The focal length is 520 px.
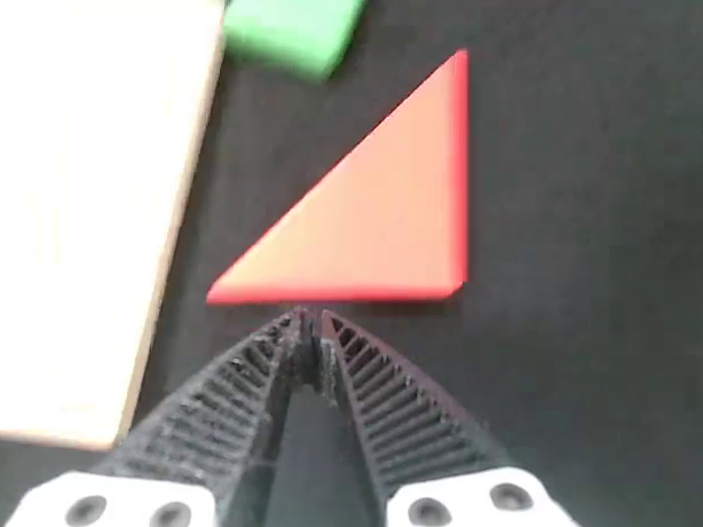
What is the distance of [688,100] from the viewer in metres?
0.161

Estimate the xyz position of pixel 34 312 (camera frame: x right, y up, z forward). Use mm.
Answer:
(-86, -13, 141)

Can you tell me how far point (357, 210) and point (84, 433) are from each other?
0.094m

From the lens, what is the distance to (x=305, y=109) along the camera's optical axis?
156mm

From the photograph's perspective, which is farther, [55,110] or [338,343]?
[55,110]

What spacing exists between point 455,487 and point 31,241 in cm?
13.0

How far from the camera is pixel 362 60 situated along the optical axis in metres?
0.159

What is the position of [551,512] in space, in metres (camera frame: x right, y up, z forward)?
(0.028, -0.035, 0.075)

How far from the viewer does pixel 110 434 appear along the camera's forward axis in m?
0.136

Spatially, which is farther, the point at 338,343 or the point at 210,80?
the point at 210,80

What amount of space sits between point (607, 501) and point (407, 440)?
0.271ft

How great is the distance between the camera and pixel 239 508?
82 millimetres

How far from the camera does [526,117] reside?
0.519ft

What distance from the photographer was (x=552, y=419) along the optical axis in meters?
0.143

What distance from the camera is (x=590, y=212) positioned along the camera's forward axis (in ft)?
0.504

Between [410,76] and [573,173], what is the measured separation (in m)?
0.057

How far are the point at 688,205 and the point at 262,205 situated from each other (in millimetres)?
126

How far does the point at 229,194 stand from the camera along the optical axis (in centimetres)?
15.1

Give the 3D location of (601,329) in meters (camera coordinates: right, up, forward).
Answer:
(0.070, -0.018, 0.148)

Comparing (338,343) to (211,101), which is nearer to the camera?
(338,343)

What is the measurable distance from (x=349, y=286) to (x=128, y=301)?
61 millimetres
